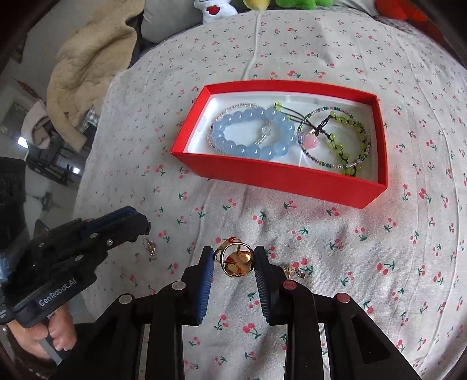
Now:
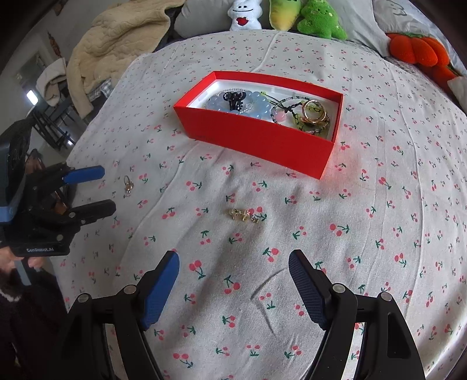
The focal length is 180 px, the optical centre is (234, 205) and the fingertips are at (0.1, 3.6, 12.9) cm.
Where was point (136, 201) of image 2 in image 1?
[165, 266]
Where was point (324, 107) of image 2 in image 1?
[359, 119]
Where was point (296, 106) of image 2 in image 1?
[326, 123]
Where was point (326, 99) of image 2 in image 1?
[356, 102]
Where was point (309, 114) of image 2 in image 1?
[342, 128]
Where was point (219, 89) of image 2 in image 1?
[219, 109]
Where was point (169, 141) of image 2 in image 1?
[178, 187]
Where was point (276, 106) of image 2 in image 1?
[301, 124]
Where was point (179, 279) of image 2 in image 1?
[235, 341]
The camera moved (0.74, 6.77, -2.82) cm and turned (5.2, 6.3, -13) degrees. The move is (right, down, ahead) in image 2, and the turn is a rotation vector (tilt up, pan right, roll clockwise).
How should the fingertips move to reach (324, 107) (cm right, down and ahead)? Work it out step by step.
Match in image 1: (359, 119)
Lens distortion: too large to triangulate
Depth ≈ 16.0 cm
Right of the camera ≈ 10.0 cm
Down from the camera ≈ -10.9 cm
From the fingertips = (right, down, depth) - fingertips = (10.0, -10.9, 16.0) - (0.1, 3.6, 12.9) = (9.9, -14.5, 3.1) cm
Between the fingers? no
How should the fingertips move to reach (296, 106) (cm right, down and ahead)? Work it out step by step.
Match in image 1: (326, 123)
Lens distortion: too large to triangulate
Depth ≈ 17.0 cm
Right of the camera ≈ 6.9 cm
Down from the camera ≈ -11.0 cm
From the fingertips = (right, down, depth) - fingertips = (6.9, -11.0, 17.0) - (0.1, 3.6, 12.9) = (6.8, -14.6, 4.1) cm
Between the fingers? no
